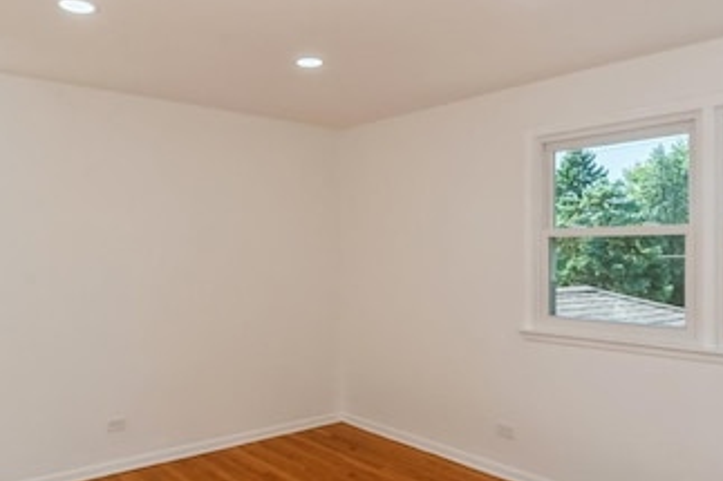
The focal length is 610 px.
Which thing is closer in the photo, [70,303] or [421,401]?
[70,303]

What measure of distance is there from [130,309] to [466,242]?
2.32 meters

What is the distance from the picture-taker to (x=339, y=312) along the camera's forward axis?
517 cm

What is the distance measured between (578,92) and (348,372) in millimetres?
2815

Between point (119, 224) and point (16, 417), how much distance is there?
1.32m

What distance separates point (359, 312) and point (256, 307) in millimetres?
889

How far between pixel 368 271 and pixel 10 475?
9.37ft

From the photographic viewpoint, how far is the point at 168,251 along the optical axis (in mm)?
4139

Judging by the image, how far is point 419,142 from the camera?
456 cm

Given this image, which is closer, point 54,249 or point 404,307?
point 54,249

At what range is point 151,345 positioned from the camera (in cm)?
403

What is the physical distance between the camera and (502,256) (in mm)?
4025

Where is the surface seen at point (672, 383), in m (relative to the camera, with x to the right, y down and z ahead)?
(1.61, 0.75, 3.26)

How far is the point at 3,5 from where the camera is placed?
8.25 ft

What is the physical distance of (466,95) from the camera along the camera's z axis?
4.16 m

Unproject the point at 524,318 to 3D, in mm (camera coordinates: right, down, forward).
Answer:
(1012, 500, 3884)

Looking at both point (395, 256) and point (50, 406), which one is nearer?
point (50, 406)

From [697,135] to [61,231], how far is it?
364 centimetres

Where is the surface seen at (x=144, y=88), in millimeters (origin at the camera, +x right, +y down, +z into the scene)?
(-1404, -969, 3828)

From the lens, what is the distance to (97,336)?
12.4 feet

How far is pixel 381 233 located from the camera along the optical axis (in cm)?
483
